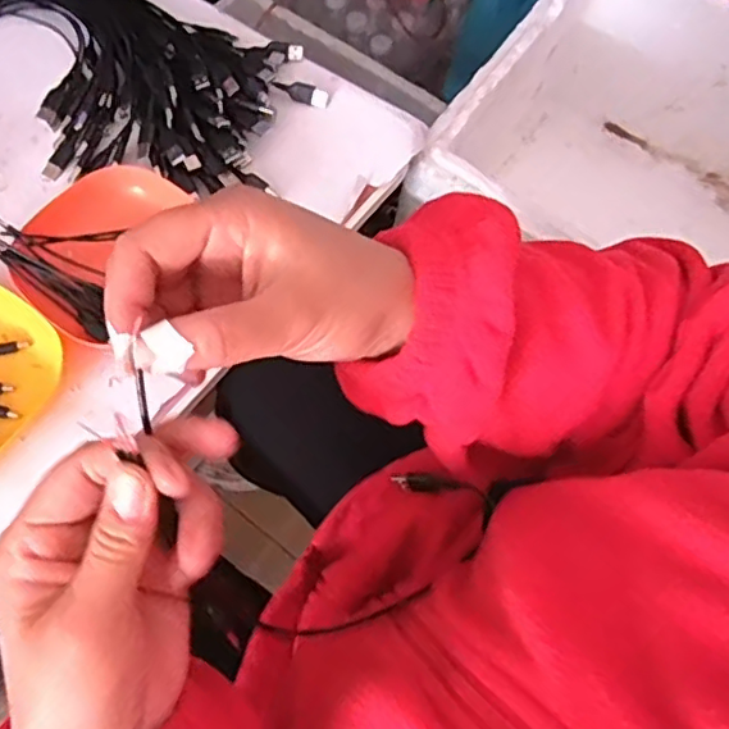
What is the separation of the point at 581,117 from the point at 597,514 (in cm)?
70.3

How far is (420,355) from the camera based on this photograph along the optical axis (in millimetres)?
299

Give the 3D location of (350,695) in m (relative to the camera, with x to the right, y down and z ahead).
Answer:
(-0.008, 0.148, 0.334)

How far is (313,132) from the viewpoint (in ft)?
1.983

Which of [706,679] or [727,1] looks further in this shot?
[727,1]

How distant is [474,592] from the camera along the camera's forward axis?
0.329m

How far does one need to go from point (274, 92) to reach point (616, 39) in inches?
16.34

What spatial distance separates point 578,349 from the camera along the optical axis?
34.1 cm

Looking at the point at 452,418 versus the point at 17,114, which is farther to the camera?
the point at 17,114

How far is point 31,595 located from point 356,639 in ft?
0.592

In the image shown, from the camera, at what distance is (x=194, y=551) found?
258 mm

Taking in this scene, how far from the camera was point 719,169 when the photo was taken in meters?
0.850

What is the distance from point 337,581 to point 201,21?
0.495 m

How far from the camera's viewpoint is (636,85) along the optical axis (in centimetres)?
82.7

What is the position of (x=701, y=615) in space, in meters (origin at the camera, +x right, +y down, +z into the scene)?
(0.105, 0.079, 0.245)

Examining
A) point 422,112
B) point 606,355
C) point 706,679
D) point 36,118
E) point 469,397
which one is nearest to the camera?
point 706,679

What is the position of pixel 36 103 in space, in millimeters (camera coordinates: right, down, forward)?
(-287, -229, 591)

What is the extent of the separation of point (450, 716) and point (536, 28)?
0.618 meters

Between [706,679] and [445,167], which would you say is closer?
[706,679]

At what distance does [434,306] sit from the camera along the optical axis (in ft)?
0.963

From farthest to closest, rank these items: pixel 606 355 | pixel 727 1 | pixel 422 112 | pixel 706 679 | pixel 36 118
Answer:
pixel 422 112 → pixel 727 1 → pixel 36 118 → pixel 606 355 → pixel 706 679

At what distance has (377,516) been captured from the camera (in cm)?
51.3

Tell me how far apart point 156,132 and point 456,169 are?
251 millimetres
